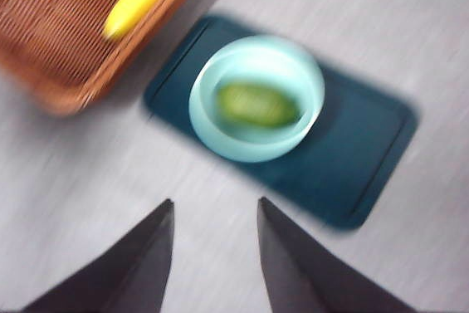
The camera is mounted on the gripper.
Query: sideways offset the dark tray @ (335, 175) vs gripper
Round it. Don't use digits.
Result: Right: twelve centimetres
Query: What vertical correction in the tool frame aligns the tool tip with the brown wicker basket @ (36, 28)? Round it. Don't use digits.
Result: Up: one centimetre
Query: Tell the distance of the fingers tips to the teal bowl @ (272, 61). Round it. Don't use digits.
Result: Twenty-eight centimetres
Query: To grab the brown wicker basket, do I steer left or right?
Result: Left
